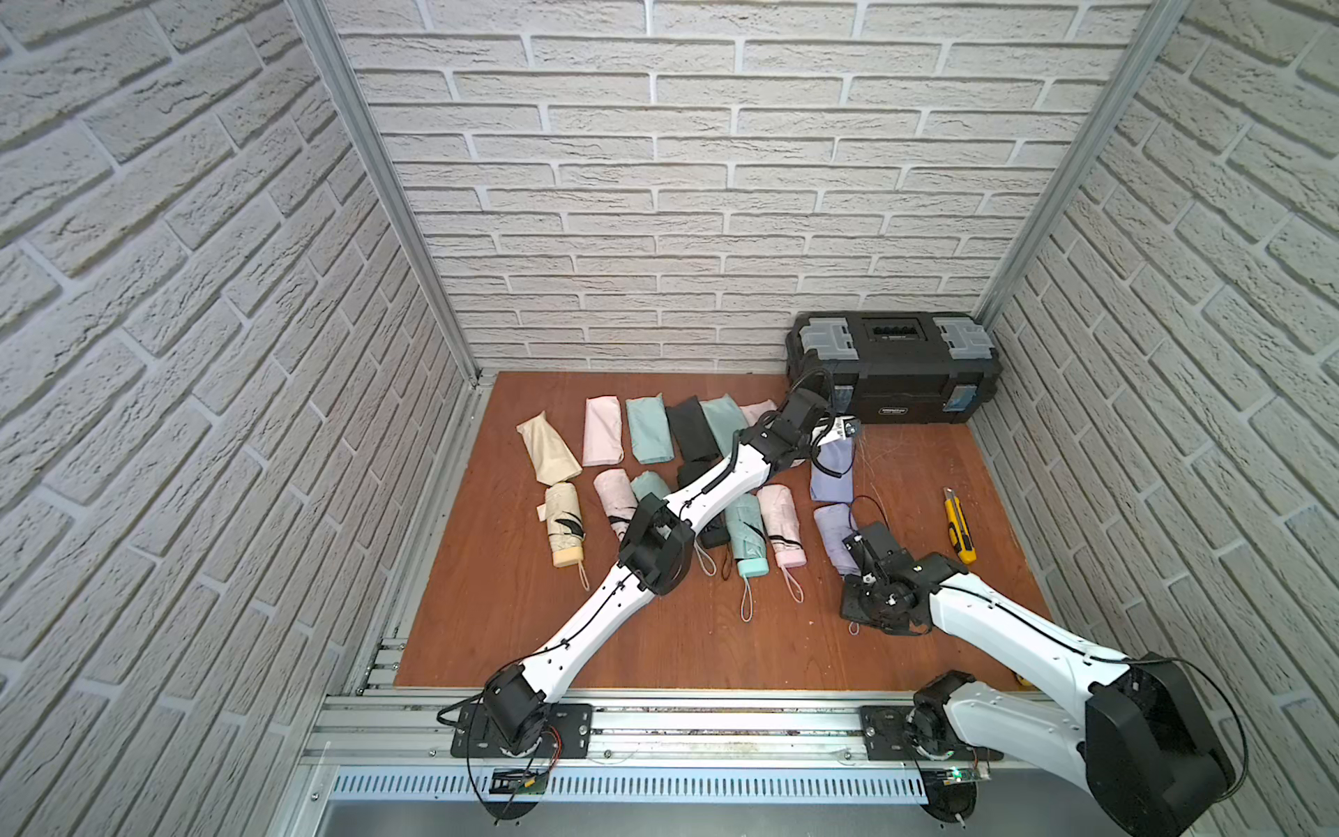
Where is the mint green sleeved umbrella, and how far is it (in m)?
(648, 425), 1.117 m
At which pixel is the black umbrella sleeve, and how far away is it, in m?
(692, 435), 1.098 m
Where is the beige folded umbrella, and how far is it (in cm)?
(560, 512), 94.7 cm
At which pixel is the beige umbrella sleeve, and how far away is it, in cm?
(551, 460), 104.0 cm
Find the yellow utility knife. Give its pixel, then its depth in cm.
(958, 529), 95.5 cm
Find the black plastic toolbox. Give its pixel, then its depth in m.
(920, 367), 1.020 m
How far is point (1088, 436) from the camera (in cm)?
84.7
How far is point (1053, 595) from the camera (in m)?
0.94
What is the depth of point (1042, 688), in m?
0.49
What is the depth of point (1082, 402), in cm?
86.4
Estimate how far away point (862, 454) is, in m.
1.08
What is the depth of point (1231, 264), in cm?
62.1
